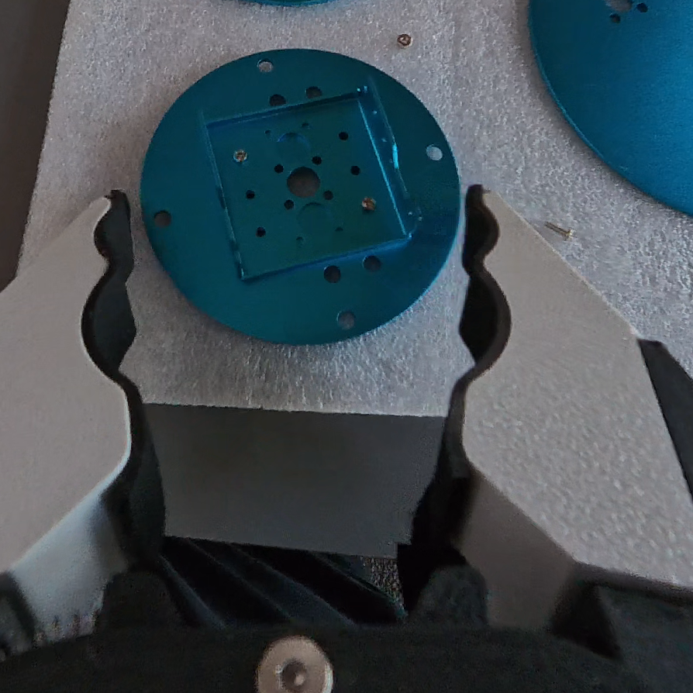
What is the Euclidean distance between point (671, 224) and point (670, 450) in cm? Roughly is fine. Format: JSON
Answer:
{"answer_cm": 11}
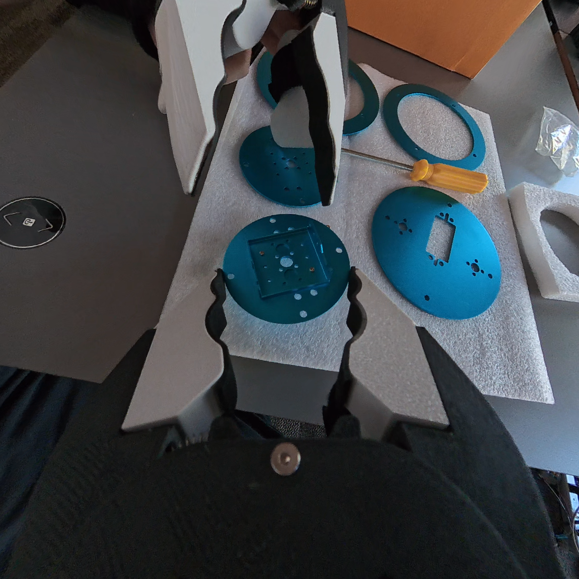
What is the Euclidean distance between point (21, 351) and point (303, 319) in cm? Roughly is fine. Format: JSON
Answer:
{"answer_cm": 15}
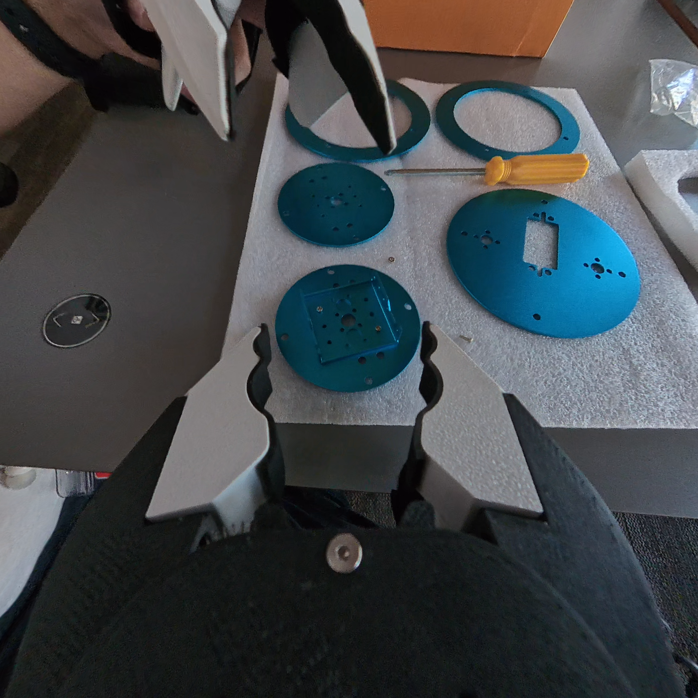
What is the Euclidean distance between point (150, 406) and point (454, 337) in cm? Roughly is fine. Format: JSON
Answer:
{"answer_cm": 16}
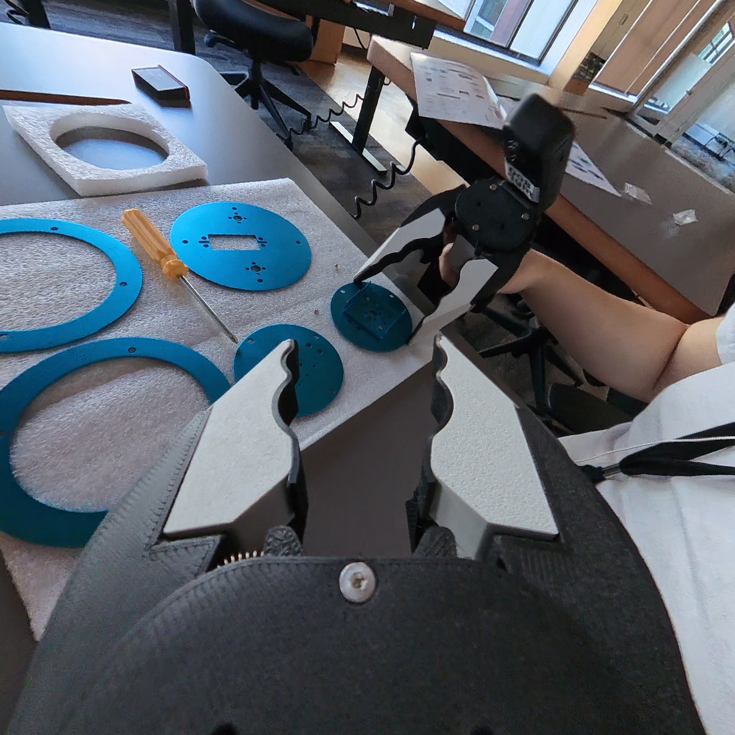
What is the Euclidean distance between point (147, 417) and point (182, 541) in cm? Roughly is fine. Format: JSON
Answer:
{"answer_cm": 15}
